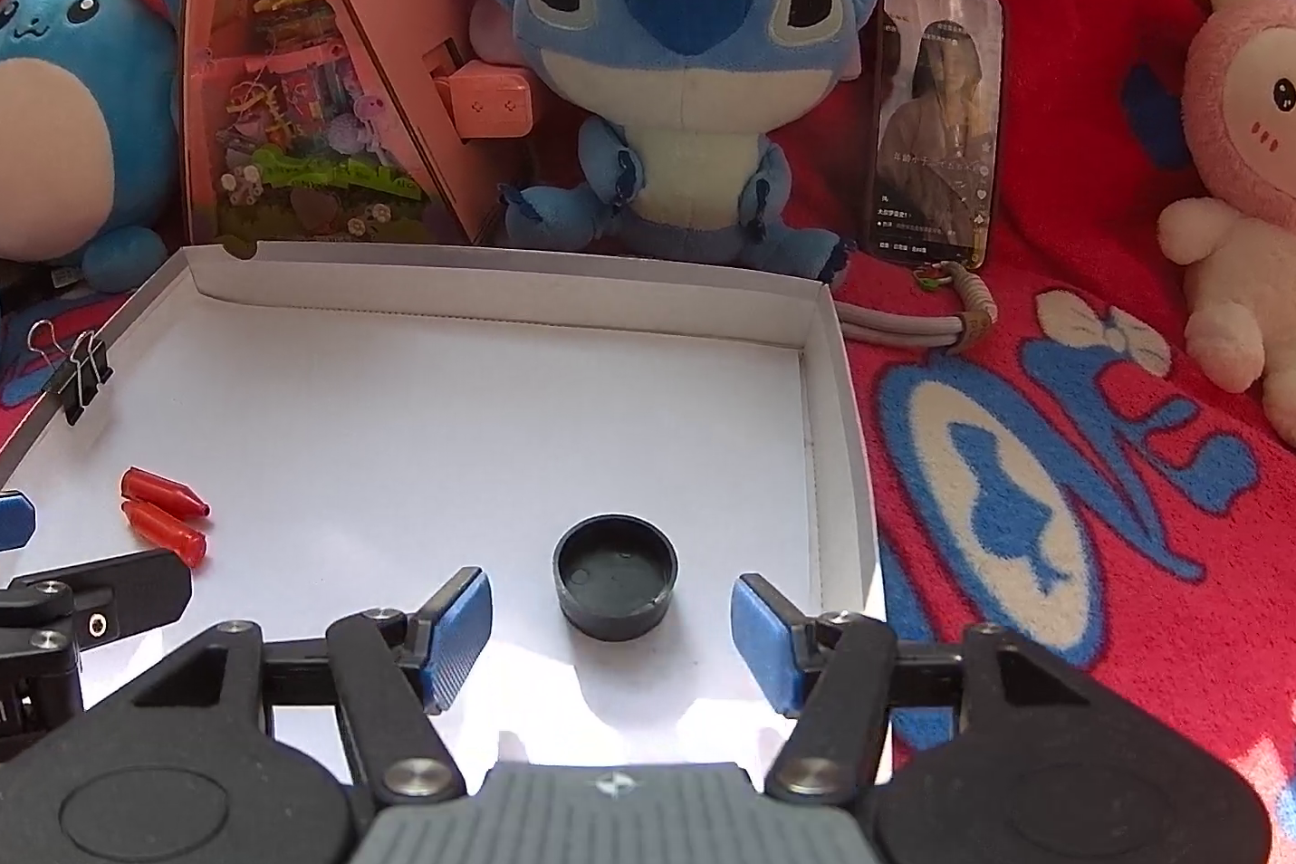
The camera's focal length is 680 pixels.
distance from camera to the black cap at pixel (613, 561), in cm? roughly 18.7 cm
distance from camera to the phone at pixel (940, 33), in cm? roughly 28.4 cm
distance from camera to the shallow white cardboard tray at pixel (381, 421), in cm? roughly 23.7 cm
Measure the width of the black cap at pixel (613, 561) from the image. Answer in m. roughly 0.033 m
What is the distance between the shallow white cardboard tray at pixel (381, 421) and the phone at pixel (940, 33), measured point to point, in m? roughly 0.331 m
